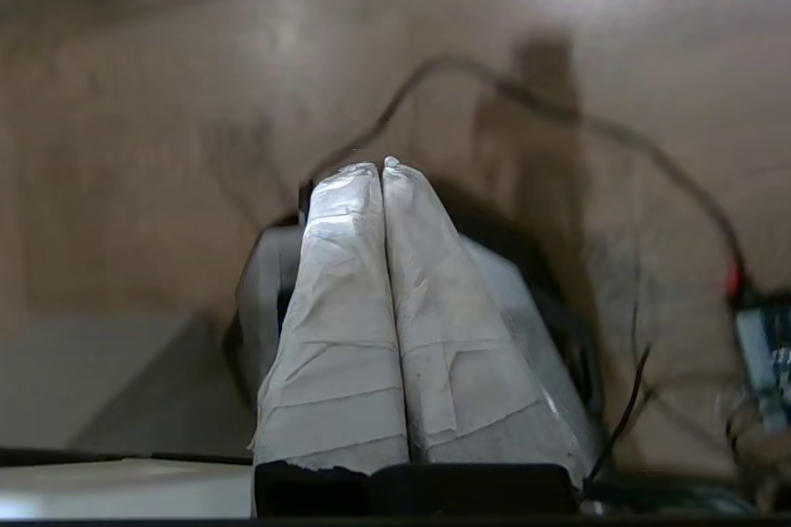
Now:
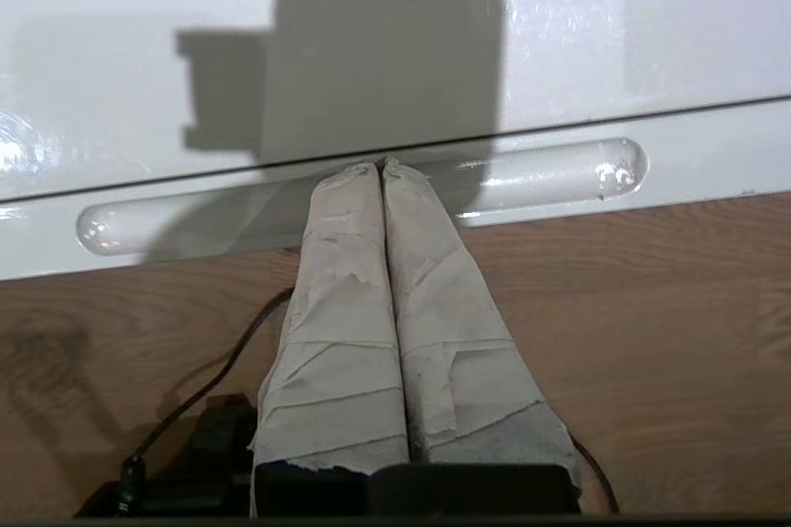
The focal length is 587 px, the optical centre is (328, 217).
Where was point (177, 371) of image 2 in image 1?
[339, 149]
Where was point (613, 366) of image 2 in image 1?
[736, 114]
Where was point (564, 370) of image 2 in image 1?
[685, 122]
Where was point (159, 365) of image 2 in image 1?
[325, 145]
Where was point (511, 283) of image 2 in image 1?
[628, 39]
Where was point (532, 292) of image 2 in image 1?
[650, 46]
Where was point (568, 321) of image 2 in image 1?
[687, 72]
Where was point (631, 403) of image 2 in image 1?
[757, 151]
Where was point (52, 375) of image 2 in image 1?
[246, 160]
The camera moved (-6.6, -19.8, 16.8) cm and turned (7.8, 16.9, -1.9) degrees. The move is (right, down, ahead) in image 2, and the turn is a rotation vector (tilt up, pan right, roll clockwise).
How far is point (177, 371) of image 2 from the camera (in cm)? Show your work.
In image 1: (339, 149)
Lens distortion: small
Without the rotation = (339, 149) rotated by (-7.8, -16.9, 1.9) degrees = (163, 226)
Shift in y = 226 - 371 = -145 px
Pixels from centre = 226 - 217 = 9 px
Depth = (focal length · move down - pixels from centre · move ahead) / shift = (587 · (-19.8) - 9 · 16.8) / (-145) = (-11622.6 - 151.2) / (-145) = -11773.8 / (-145) = 81.2 cm
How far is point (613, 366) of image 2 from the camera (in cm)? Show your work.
In image 1: (736, 114)
Lens distortion: small
Without the rotation = (736, 114) rotated by (-7.8, -16.9, 1.9) degrees = (516, 213)
Shift in y = 213 - 366 = -153 px
Pixels from centre = 213 - 217 = -4 px
Depth = (focal length · move down - pixels from centre · move ahead) / shift = (587 · (-19.8) - (-4) · 16.8) / (-153) = (-11622.6 - (-67.2)) / (-153) = -11555.4 / (-153) = 75.5 cm
